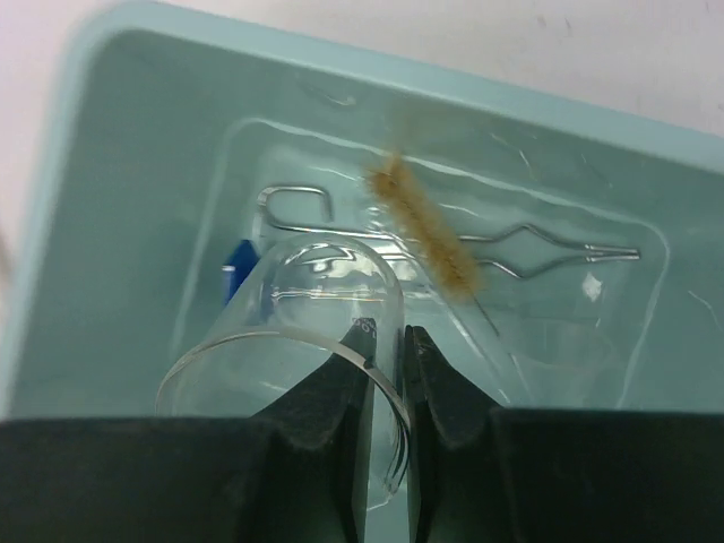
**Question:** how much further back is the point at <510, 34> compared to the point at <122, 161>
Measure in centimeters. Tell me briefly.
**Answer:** I'd say 6.8 cm.

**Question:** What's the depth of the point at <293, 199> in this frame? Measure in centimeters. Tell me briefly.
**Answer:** 32.6 cm or so.

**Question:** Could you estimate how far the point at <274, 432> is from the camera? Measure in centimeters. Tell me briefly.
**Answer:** It's about 4.0 cm away.

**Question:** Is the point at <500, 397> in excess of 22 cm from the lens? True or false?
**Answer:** true

